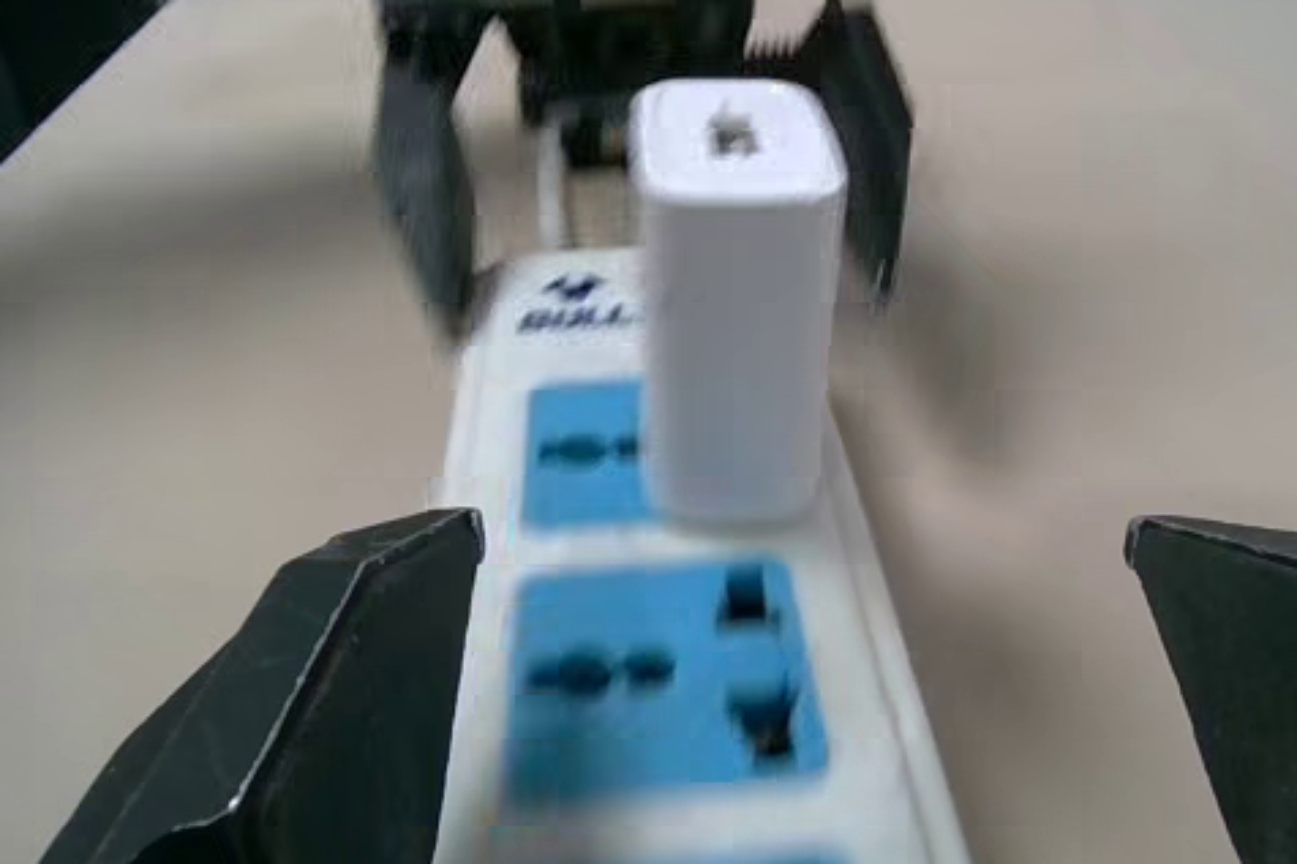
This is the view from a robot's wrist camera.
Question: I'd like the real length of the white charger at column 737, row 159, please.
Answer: 59 millimeters

